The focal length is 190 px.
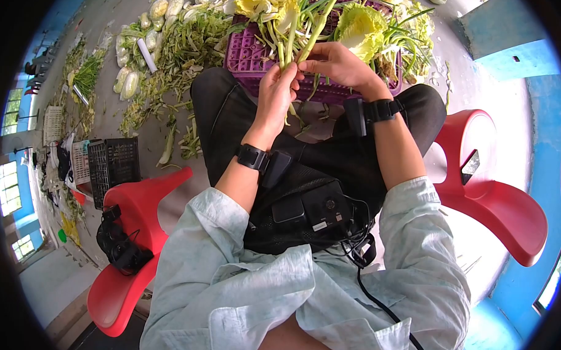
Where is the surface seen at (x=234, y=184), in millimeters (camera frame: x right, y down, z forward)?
(-80, 17, 321)

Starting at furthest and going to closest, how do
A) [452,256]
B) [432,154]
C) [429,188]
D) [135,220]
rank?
[432,154] > [135,220] > [429,188] > [452,256]

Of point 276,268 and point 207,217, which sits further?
point 207,217

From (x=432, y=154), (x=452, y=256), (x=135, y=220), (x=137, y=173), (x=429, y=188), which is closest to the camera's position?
(x=452, y=256)

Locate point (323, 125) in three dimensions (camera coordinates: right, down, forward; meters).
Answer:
(0.210, -0.246, 0.901)

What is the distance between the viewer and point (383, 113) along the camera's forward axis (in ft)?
0.885

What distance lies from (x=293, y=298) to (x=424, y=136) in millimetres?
381

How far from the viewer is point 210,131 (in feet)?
1.321

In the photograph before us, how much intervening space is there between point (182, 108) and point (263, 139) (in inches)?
34.98

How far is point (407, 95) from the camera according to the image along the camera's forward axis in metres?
0.327

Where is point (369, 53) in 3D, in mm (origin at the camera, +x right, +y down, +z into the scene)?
(252, -350, 415)

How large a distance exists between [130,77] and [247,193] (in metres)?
1.256

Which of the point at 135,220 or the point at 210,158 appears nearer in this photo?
the point at 210,158

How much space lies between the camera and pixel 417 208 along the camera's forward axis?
24.1cm

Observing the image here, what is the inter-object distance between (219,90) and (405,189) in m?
0.437

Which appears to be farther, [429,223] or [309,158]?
[309,158]

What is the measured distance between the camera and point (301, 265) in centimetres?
21.0

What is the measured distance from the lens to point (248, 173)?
331mm

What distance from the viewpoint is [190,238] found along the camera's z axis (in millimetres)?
287

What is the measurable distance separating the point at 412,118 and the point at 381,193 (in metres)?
0.174

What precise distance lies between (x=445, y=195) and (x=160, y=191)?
1189 mm

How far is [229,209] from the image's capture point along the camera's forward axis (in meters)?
0.313

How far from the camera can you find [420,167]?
266 millimetres
